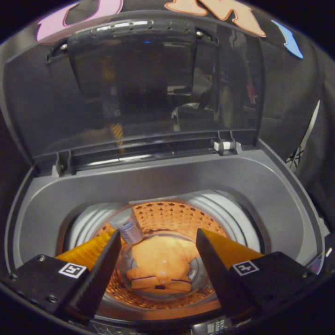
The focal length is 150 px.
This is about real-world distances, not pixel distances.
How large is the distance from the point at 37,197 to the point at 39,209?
0.020 meters

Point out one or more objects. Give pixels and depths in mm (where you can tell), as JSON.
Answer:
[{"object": "top-loading washing machine", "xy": [270, 186], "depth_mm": 167}, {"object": "orange garment", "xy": [160, 263]}, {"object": "dark see-through lid", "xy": [139, 88]}]

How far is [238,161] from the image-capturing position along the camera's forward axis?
183 millimetres

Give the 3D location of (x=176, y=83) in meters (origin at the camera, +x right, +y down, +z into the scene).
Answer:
(0.011, -0.106, 0.144)

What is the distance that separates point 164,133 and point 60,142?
13.7 cm

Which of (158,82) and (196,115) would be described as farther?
(196,115)

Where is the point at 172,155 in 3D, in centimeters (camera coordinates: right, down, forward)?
(0.6, -1.8, 18.8)

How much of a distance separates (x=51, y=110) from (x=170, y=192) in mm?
200

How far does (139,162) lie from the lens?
17.8cm

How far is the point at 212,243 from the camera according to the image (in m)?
0.108

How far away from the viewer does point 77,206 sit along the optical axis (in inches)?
7.52

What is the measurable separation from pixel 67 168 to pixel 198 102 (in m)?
0.189

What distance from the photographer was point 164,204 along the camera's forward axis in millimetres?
209

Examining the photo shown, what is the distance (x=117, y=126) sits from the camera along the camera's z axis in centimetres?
16.7

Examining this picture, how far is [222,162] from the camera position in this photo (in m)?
0.184

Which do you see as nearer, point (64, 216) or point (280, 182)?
point (280, 182)

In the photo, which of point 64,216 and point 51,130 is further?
point 64,216

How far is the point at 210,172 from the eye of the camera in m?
0.192
